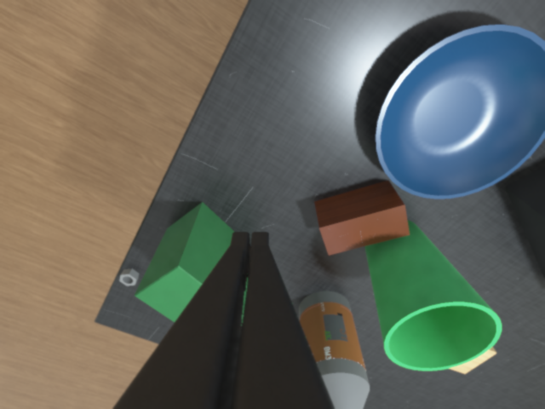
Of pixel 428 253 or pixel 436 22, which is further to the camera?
pixel 428 253

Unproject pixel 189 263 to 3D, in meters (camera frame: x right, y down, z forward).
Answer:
(-0.059, 0.042, 0.221)

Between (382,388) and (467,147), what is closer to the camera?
(467,147)

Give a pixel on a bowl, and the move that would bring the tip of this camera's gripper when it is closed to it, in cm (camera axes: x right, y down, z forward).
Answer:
(465, 112), offset (15.2, -8.2, 11.0)

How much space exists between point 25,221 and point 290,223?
1285 mm

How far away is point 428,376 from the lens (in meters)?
0.43

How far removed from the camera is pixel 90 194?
3.598ft

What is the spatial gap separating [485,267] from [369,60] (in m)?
0.25

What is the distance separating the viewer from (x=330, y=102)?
0.23m

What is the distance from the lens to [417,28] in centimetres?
20.5

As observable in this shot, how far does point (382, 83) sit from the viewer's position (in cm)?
22.4

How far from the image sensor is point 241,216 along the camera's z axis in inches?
11.36

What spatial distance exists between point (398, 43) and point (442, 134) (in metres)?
0.08

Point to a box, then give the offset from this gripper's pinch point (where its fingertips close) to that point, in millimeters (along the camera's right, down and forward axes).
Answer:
[184, 261], offset (-54, 26, 98)

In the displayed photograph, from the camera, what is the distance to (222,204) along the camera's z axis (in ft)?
0.92

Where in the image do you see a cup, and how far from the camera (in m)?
(420, 288), 0.208 m

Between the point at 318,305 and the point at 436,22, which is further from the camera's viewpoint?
the point at 318,305

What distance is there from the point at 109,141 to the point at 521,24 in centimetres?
104.5

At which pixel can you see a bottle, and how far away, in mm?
[335,348], 284 mm

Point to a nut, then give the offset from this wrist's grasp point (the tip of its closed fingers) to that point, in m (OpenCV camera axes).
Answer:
[127,275], offset (-0.142, 0.060, 0.200)

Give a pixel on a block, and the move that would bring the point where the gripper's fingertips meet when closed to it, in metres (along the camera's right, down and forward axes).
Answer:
[361,217], offset (0.077, -0.004, 0.119)

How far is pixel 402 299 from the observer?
0.691 ft

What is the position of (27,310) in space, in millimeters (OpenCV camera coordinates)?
(-1141, 494, 1441)
